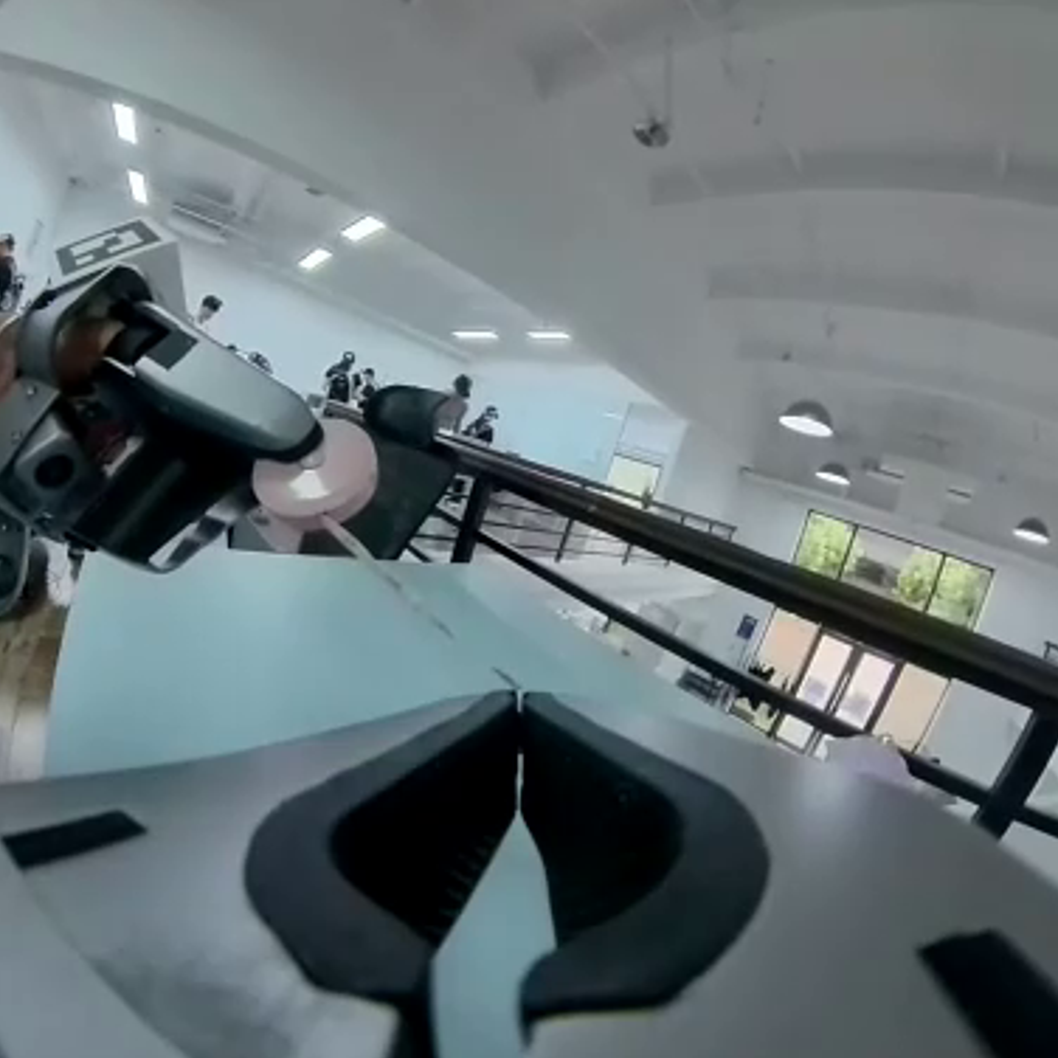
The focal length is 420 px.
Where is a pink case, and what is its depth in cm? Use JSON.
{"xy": [313, 485], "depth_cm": 15.1}
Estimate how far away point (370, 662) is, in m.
0.498
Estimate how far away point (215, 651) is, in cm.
38.9
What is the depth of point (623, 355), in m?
4.021
